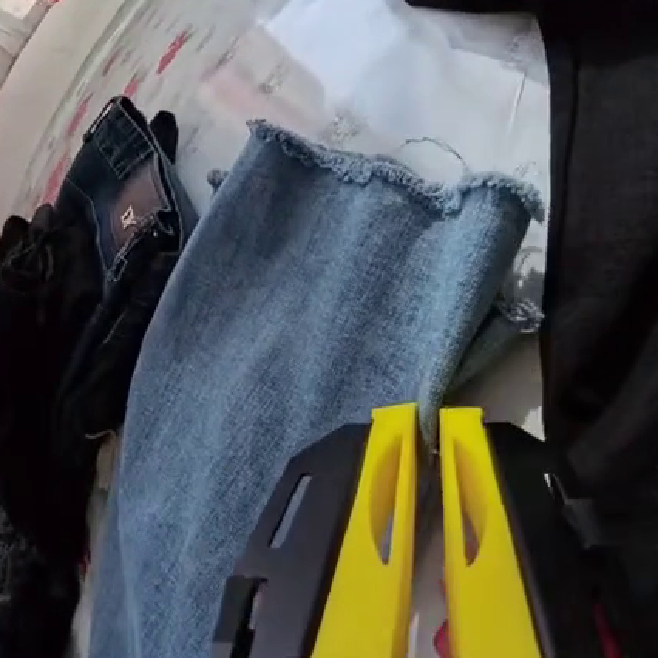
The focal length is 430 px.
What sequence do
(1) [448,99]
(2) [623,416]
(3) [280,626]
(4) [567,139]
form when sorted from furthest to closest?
(1) [448,99]
(4) [567,139]
(2) [623,416]
(3) [280,626]

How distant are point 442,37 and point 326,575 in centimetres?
28.9

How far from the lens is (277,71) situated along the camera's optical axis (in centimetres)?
35.3

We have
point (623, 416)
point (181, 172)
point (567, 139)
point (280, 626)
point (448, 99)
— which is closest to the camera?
point (280, 626)

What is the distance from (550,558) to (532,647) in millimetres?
18

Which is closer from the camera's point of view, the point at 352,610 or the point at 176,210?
the point at 352,610

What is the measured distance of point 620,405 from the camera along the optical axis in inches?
4.62

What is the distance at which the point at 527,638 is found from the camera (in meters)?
0.050

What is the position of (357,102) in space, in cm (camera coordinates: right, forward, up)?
(1.3, 26.8, 14.7)

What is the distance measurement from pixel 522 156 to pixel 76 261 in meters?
0.334

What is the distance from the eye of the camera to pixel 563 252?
146 mm

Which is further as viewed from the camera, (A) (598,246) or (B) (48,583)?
(B) (48,583)

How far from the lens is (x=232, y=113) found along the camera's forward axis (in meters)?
0.384

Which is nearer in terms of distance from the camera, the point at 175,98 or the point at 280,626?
the point at 280,626

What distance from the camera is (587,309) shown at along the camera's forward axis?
0.428 ft

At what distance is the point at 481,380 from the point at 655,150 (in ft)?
0.381

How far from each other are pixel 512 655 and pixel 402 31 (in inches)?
13.07

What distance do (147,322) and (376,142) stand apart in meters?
0.203

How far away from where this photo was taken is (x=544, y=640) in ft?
0.160

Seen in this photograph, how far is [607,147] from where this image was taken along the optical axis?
14.4 cm

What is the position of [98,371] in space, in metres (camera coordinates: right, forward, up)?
(-0.186, 0.327, -0.026)

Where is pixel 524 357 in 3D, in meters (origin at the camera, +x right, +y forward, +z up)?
(0.075, 0.156, -0.009)

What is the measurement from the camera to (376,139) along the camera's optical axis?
0.246 meters
